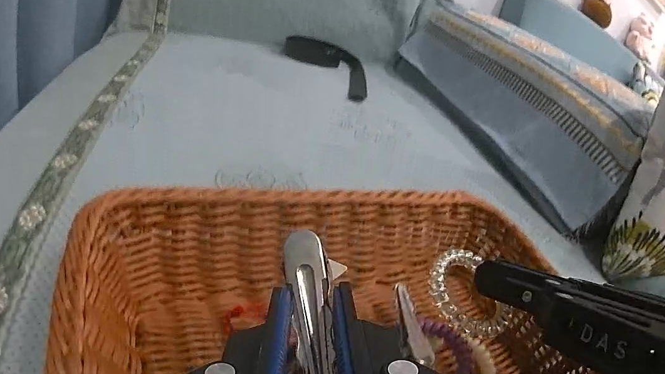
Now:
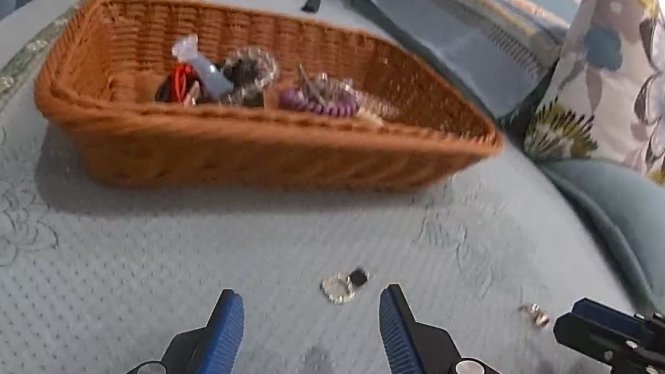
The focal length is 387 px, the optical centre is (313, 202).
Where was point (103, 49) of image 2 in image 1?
[117, 287]
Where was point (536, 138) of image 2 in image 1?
[616, 260]
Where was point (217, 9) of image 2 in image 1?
[271, 203]
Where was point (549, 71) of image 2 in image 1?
[630, 175]
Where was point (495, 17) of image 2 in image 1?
[565, 101]
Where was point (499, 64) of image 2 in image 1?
[573, 162]
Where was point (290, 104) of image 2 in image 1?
out of view
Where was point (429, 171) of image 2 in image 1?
out of view
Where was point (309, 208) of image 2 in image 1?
out of view
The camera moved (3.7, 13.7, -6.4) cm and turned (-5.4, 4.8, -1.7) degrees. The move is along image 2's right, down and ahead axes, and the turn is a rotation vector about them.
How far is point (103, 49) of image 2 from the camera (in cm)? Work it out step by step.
In image 1: (117, 287)
Lens distortion: too large to triangulate
Estimated depth ≈ 23.8 cm
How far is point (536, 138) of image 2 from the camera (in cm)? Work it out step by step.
In image 1: (616, 260)
Lens distortion: too large to triangulate
Estimated depth ≈ 47.8 cm
